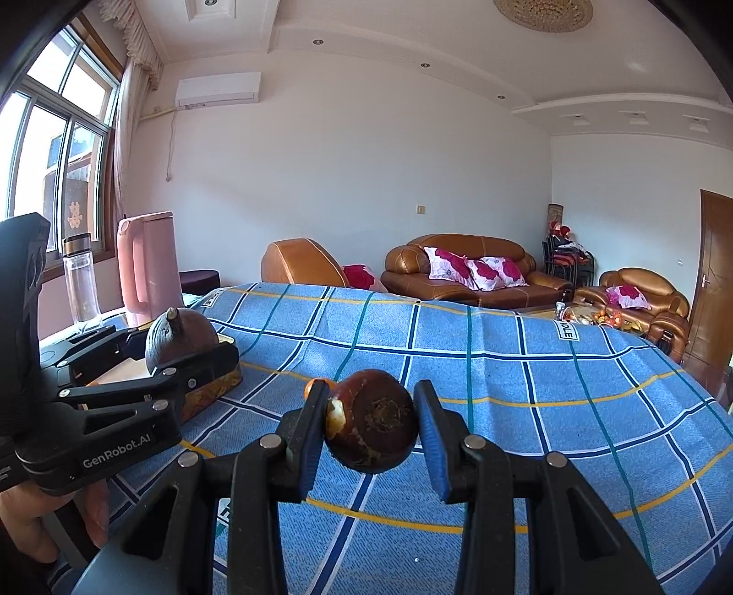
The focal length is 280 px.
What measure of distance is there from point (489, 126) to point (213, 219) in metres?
3.394

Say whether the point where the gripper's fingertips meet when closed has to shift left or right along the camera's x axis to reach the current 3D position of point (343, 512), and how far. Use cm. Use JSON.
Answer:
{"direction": "left", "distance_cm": 1.9}

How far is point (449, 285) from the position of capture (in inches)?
87.42

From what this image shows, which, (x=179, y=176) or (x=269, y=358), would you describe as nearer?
(x=269, y=358)

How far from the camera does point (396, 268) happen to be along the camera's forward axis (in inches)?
103.32

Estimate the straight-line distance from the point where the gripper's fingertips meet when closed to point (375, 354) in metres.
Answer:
0.240

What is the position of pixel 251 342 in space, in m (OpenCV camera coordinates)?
(-0.182, 0.042, 0.404)

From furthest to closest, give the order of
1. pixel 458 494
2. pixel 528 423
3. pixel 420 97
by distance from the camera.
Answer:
pixel 420 97 → pixel 528 423 → pixel 458 494

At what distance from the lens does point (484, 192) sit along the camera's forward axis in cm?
303.9

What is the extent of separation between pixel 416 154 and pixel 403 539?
3119 mm

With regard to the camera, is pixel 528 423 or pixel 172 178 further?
pixel 172 178

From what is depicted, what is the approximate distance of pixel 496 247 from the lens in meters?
2.962

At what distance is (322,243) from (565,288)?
2.748 meters

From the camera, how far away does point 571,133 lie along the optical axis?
9.189ft

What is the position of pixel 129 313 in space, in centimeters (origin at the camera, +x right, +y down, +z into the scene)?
(-46.9, -0.3, 40.0)

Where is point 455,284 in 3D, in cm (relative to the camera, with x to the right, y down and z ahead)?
(70.7, -25.4, 225.3)

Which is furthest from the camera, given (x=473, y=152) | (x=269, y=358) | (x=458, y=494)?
(x=473, y=152)

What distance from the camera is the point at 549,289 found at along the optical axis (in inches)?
103.17

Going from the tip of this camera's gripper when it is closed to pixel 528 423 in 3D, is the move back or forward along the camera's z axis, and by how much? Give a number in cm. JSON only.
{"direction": "forward", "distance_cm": 10.8}

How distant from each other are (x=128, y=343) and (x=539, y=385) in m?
0.389

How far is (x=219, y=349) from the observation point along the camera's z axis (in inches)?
5.52

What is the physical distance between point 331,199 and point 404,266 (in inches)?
36.50

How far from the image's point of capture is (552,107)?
229.0 cm

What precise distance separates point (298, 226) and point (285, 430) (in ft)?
8.410

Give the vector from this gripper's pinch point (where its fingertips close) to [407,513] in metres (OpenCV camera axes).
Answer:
(0.025, 0.099, 0.028)

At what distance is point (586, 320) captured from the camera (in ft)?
4.628

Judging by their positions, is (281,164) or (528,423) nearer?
(528,423)
